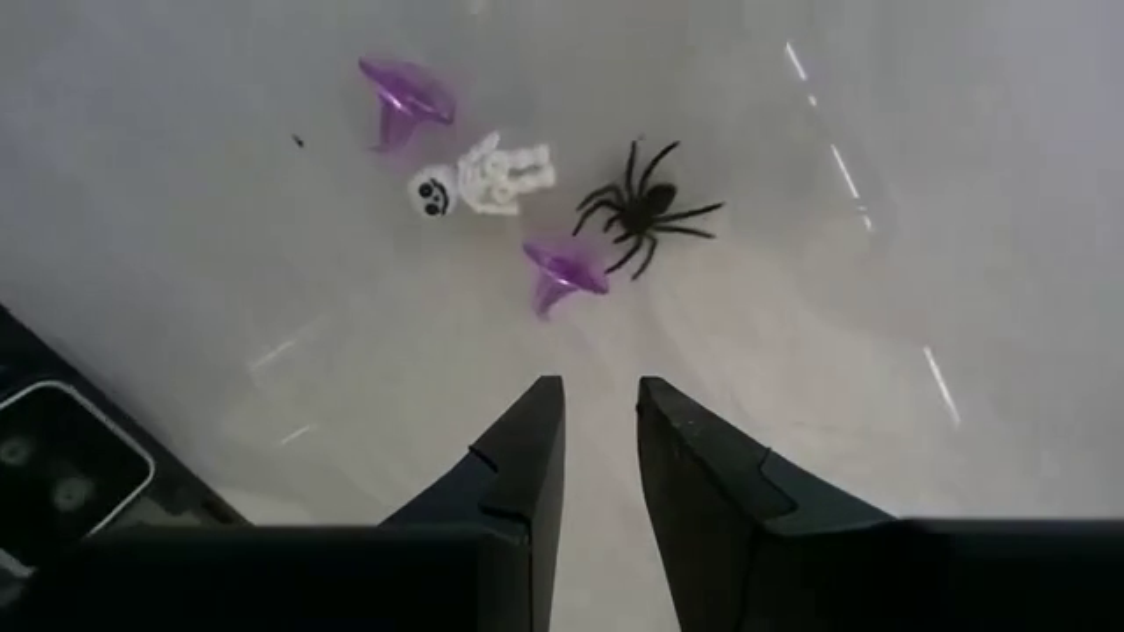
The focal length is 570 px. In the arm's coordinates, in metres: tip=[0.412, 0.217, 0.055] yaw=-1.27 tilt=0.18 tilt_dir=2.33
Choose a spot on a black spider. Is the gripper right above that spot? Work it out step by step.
Black spider: at (638, 204)
Going straight down, the gripper lands at: (627, 304)
Gap right in the picture ~ 0.001 m
Gap up in the picture ~ 0.028 m
Picture right, in the arm's axes = (cos(yaw), sin(yaw)) = (cos(-1.27), sin(-1.27)) = (0.296, -0.955)
Picture up, in the arm's axes = (-sin(yaw), cos(yaw)) = (0.955, 0.296)
Move = gap right * picture right + gap up * picture up = 0.001 * (0.296, -0.955) + 0.028 * (0.955, 0.296) = (0.027, 0.007) m
Goal = tip + move = (0.412, 0.217) + (0.027, 0.007) = (0.439, 0.224) m
Length of the move = sqrt(0.027**2 + 0.007**2) = 0.028 m
Lined up (within 0.02 m)? 0.028 >= 0.02, so no
